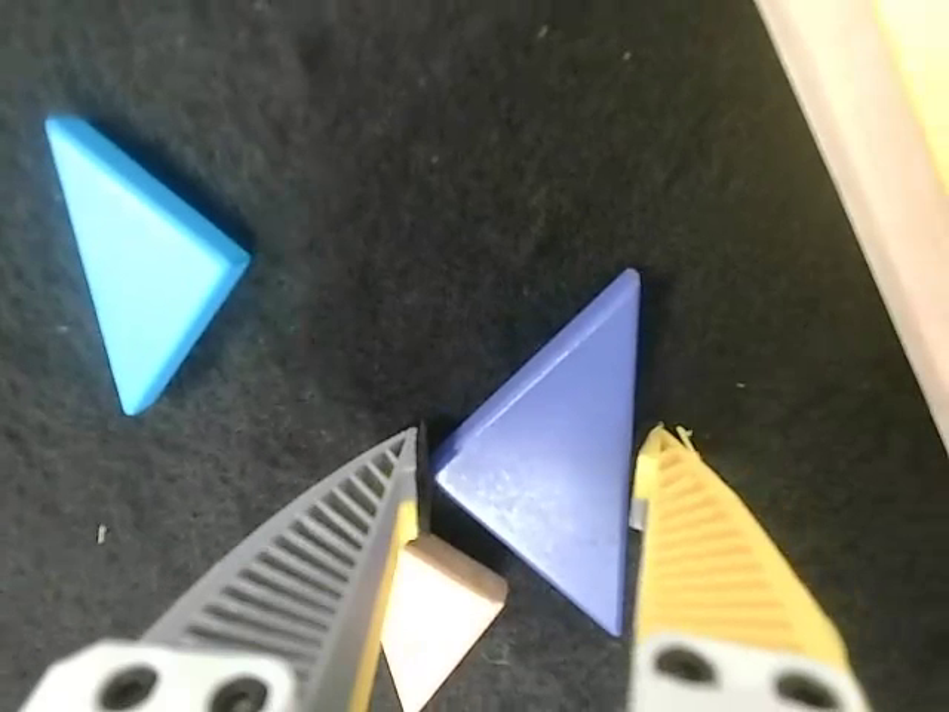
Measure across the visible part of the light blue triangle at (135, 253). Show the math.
Physical span ≈ 2.1 cm
Endpoints: (84, 268), (222, 230)
Span in pixels = √((222 - 84)² + (268 - 230)²) = 143 px
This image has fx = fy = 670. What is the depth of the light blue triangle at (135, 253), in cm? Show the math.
Distance = focal length · physical span / span in pixels = 670 · 2.1 / 143 = 9.8 cm
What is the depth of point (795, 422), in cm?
11.1
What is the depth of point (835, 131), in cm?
9.4
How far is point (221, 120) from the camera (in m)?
0.102
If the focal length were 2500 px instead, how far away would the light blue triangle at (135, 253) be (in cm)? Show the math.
Distance = focal length · physical span / span in pixels = 2500 · 2.1 / 143 = 36.7 cm
